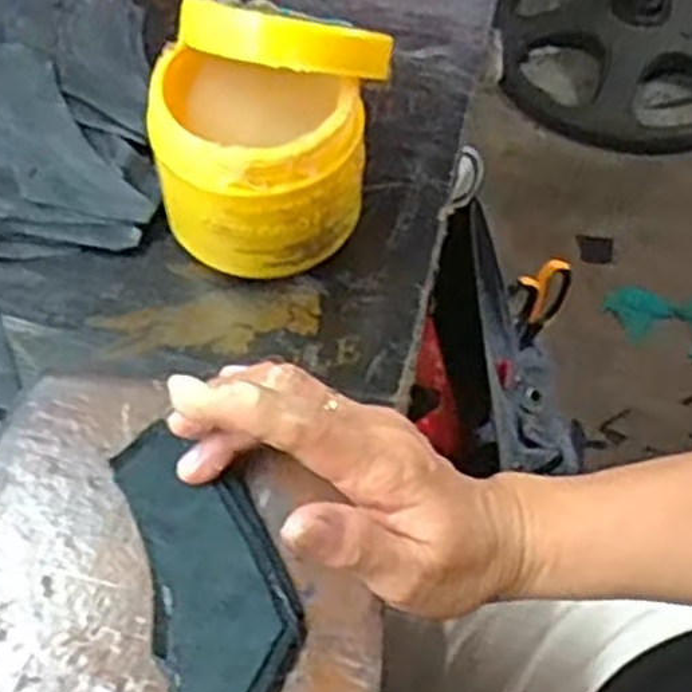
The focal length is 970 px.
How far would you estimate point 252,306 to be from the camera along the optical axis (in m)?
0.469

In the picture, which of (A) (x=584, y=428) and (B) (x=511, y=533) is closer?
(B) (x=511, y=533)

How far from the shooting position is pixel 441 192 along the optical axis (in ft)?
1.663

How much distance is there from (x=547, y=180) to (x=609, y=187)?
9.3 centimetres

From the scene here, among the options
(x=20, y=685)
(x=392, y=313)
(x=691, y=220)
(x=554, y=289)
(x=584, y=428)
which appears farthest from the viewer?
(x=691, y=220)

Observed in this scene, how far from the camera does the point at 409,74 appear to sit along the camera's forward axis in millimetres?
555

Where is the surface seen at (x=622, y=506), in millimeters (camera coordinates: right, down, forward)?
(112, 65, 392)

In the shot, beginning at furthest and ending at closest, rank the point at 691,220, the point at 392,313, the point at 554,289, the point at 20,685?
the point at 691,220, the point at 554,289, the point at 392,313, the point at 20,685

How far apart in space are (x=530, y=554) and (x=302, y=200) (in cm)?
17.9

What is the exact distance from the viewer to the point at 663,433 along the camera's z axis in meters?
1.241

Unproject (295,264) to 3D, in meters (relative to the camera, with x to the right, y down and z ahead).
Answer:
(-0.024, -0.038, 0.463)

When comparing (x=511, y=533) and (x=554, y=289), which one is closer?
(x=511, y=533)

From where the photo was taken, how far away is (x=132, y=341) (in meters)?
0.459

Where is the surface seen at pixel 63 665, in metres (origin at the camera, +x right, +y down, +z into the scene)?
(-0.105, 0.119, 0.358)

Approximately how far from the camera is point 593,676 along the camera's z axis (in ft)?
1.676

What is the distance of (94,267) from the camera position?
1.584 ft

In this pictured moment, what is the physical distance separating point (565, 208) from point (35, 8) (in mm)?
981

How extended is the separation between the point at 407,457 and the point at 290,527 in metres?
0.060

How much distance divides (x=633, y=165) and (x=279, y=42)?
1171 mm

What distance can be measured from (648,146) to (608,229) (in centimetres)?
18.1

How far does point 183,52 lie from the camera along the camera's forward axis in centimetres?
42.1

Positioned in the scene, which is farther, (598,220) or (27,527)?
(598,220)

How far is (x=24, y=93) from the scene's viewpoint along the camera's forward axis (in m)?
0.511
